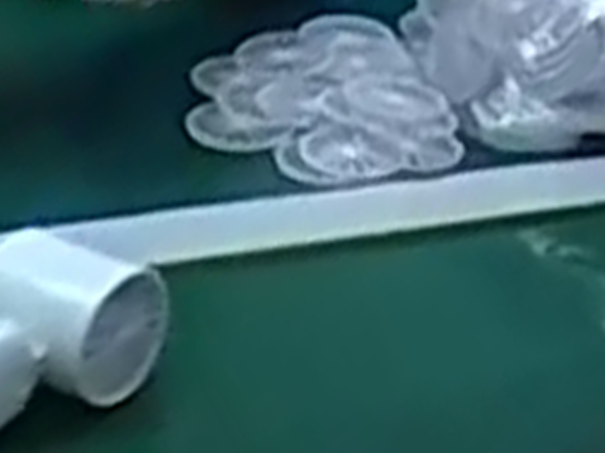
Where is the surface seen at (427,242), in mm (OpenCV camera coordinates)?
(60, 8, 902)

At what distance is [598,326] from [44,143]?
0.353m

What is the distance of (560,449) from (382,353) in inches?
4.71

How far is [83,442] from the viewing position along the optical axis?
2.475 feet

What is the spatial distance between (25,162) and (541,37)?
349mm

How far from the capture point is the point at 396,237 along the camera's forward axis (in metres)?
0.896

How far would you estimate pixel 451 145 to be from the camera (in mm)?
917

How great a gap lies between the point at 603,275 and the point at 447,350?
0.106 metres

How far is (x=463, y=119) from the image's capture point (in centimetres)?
94.9

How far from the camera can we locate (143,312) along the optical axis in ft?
2.404

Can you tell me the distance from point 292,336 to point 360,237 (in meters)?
0.055

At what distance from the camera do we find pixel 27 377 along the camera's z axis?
2.316 ft

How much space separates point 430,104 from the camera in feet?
3.134

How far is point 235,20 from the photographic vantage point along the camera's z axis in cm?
106.4

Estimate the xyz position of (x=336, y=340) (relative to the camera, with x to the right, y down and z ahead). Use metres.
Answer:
(0.016, 0.054, 0.893)

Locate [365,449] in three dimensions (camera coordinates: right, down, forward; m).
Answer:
(0.030, 0.106, 0.905)

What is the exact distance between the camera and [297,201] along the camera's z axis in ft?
2.874
